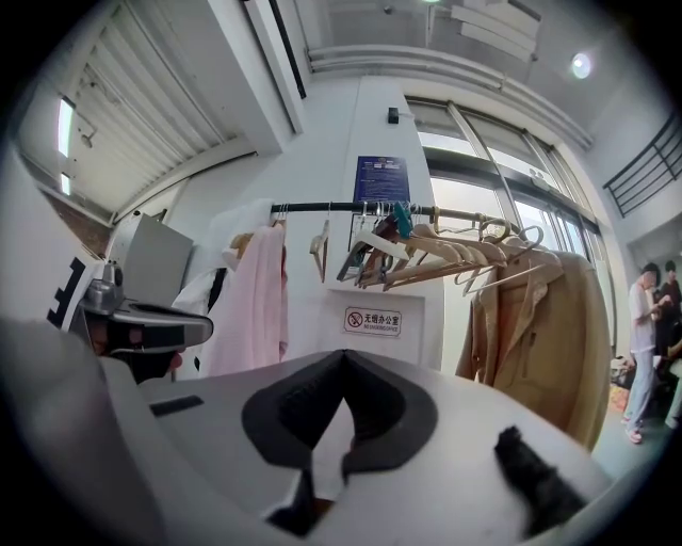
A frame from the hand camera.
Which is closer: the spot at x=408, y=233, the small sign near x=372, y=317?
Of the small sign near x=372, y=317 and the spot at x=408, y=233, the one nearer the lens is the spot at x=408, y=233.

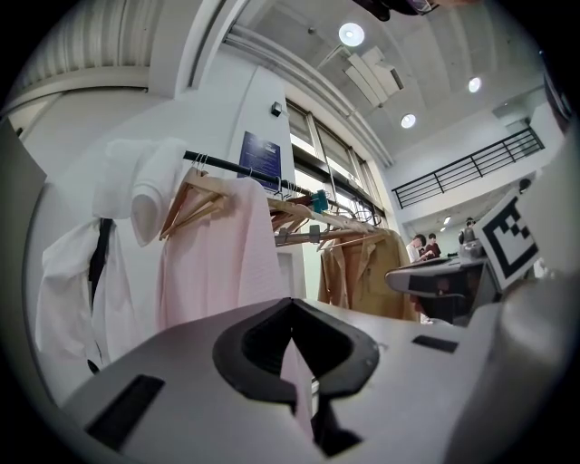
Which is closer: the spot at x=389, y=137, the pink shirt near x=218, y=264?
Of the pink shirt near x=218, y=264 and the spot at x=389, y=137, the one nearer the lens is the pink shirt near x=218, y=264.

